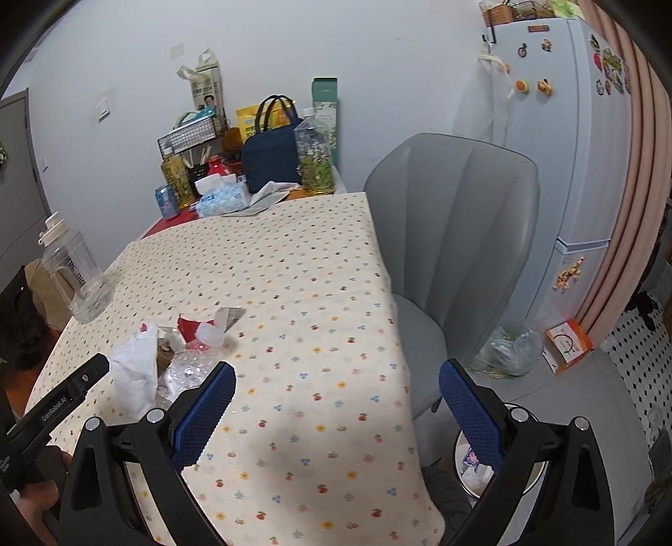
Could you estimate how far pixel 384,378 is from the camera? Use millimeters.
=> Roughly 233 mm.
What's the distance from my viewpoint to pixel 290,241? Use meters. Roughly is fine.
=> Roughly 0.46 m.
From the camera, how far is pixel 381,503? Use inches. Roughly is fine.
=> Roughly 6 in.
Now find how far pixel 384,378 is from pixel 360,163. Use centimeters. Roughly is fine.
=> Roughly 97 cm.
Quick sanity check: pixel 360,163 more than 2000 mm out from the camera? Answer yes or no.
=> No.
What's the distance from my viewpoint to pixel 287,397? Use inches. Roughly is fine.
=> Roughly 9 in.
